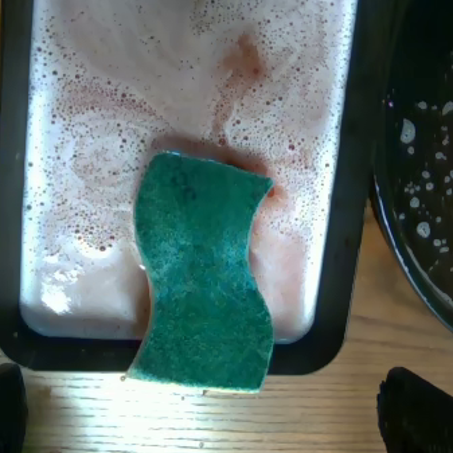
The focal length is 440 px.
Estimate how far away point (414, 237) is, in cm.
28.2
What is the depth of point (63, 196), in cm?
24.0
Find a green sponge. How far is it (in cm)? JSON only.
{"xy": [203, 273], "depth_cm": 22.6}
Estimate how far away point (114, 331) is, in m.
0.256
